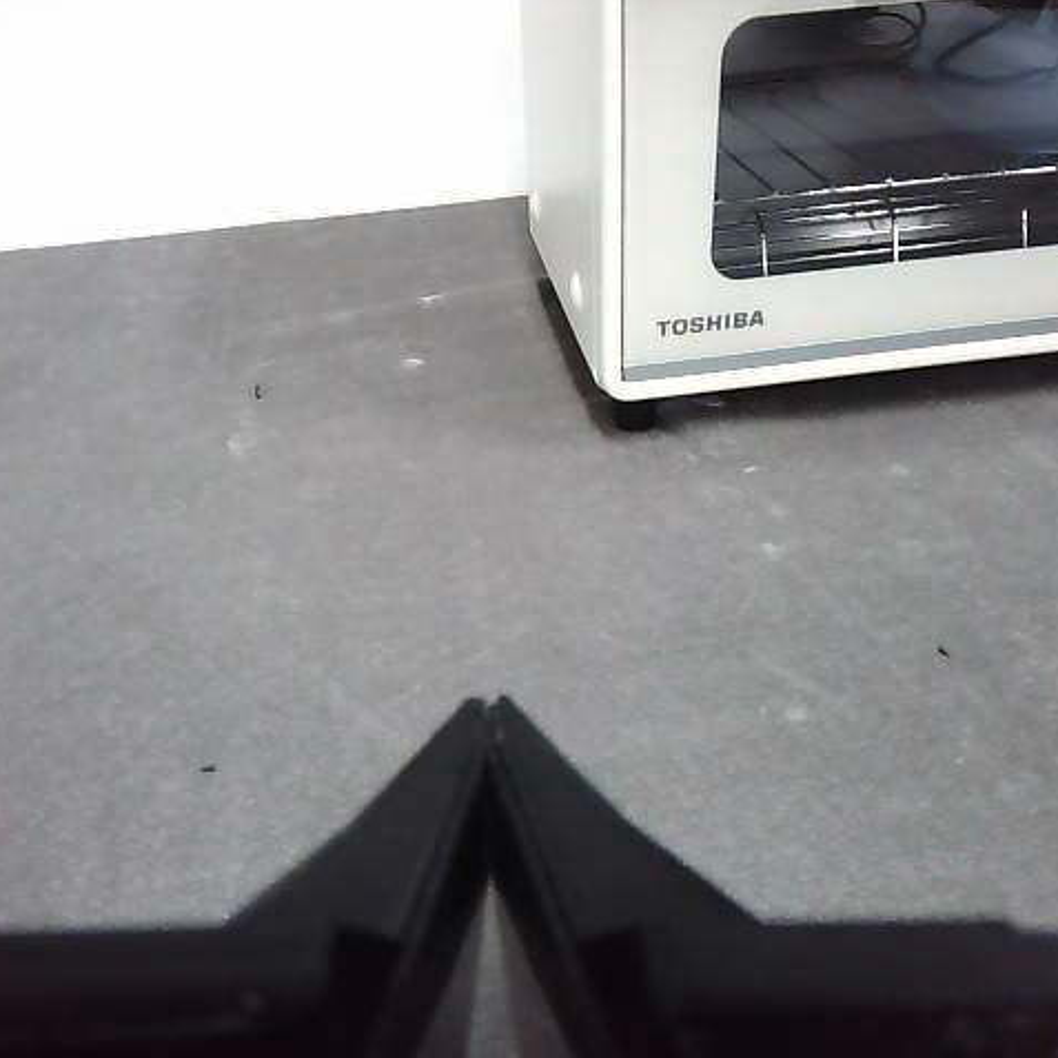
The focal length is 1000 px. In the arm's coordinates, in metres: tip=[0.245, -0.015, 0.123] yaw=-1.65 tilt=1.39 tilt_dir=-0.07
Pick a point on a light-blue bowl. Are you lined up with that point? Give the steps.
Light-blue bowl: at (1039, 83)
Going straight down, the gripper lands: below the picture
Gap right in the picture: about 0.193 m
Gap up in the picture: about 0.289 m
Picture right, in the arm's axes = (cos(yaw), sin(yaw)) = (cos(-1.65), sin(-1.65)) = (-0.079, -0.997)
Picture up, in the arm's axes = (-sin(yaw), cos(yaw)) = (0.997, -0.079)
Move = gap right * picture right + gap up * picture up = 0.193 * (-0.079, -0.997) + 0.289 * (0.997, -0.079) = (0.273, -0.215) m
New position = tip + move = (0.245, -0.015) + (0.273, -0.215) = (0.518, -0.230) m
Length of the move = sqrt(0.273^2 + (-0.215)^2) = 0.347 m
Lined up (within 0.02 m)? 0.347 >= 0.02, so no
